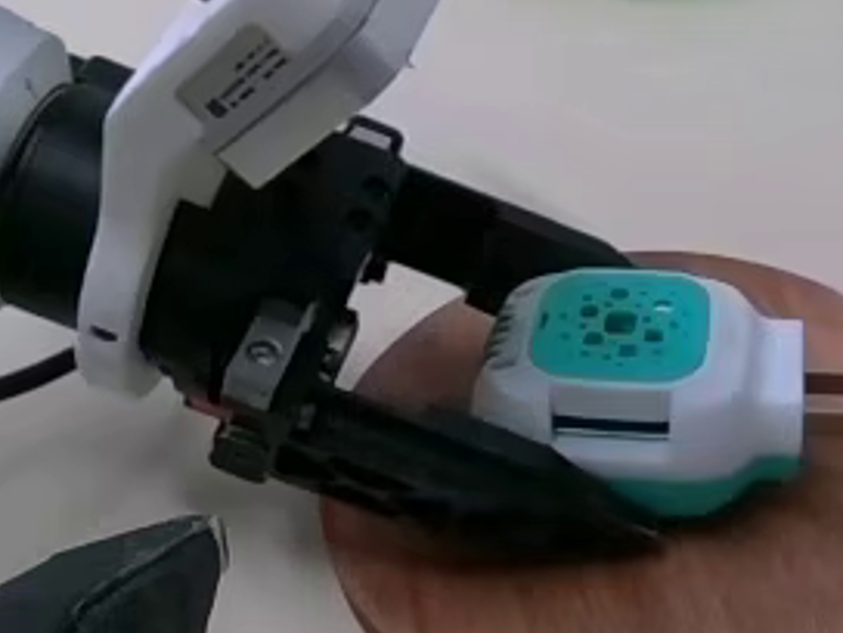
Q1. How long is the small teal-and-white gadget at (652, 377)? In cm, please. Digits only.
A1. 6.5

Q2. For the small teal-and-white gadget at (652, 377), is its width over 3 cm?
A2. yes

Q3. Depth estimate for the small teal-and-white gadget at (652, 377), please. In cm, please. Digits only.
A3. 22.7

